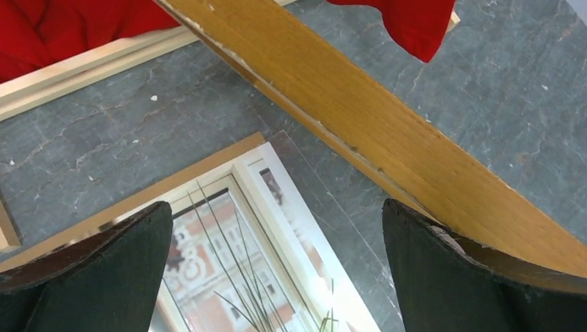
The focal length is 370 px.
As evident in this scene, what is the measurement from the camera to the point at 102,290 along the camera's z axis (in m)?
0.089

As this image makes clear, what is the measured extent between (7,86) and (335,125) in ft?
1.202

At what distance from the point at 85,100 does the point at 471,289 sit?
0.423m

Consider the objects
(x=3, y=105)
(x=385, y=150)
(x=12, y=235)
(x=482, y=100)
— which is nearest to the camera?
(x=385, y=150)

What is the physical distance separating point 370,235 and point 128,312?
1.138 feet

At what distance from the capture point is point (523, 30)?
55.7cm

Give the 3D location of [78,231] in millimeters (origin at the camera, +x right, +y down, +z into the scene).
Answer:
(-214, 65, 355)

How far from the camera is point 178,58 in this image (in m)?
0.430

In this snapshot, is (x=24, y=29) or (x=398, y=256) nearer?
(x=398, y=256)

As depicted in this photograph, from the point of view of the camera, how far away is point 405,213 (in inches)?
4.95

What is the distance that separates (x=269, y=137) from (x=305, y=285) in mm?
169

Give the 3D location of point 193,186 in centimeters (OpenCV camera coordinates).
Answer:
(-10.8, 2.2, 39.0)

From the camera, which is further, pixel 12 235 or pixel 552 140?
pixel 552 140

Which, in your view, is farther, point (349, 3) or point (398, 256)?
point (349, 3)

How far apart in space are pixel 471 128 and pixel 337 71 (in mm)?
423

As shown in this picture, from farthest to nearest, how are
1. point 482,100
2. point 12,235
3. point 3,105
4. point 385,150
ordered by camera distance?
point 482,100
point 3,105
point 12,235
point 385,150

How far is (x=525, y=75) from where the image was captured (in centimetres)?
53.4

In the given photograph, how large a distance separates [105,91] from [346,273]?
336mm

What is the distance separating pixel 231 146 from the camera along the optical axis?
412 mm

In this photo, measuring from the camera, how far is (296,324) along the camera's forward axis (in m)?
0.375

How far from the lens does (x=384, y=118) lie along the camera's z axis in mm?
126

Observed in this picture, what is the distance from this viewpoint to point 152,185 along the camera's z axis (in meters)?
0.382

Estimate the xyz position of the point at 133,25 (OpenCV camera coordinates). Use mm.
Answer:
(-162, -142, 362)
